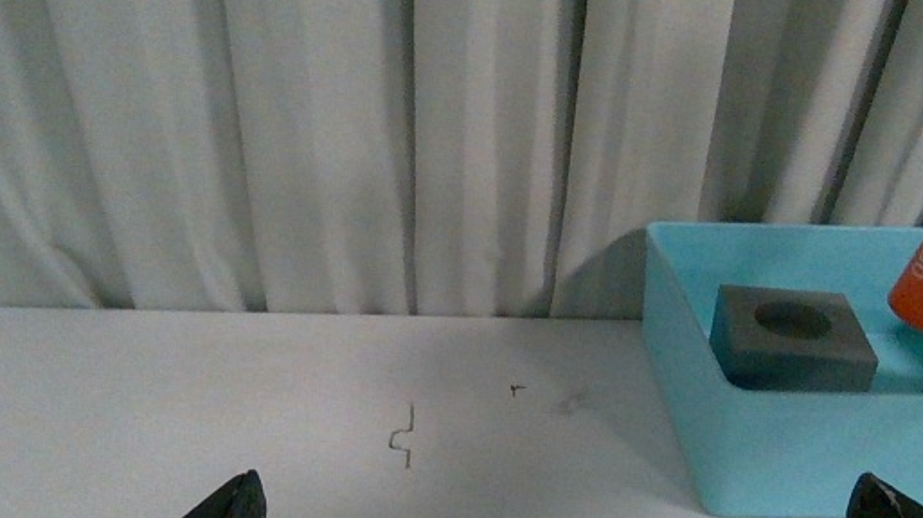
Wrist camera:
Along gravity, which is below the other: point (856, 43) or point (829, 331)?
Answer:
point (829, 331)
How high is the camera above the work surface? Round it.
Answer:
~13 inches
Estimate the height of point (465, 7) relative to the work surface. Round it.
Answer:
~11 inches
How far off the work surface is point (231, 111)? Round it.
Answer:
~7 inches
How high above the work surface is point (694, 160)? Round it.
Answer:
~6 inches
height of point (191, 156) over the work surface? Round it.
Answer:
~6 inches
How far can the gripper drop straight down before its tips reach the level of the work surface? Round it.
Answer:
~11 inches
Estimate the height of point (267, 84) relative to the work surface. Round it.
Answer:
~8 inches
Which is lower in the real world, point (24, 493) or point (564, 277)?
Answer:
point (24, 493)
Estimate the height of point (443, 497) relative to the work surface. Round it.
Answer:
~0 inches
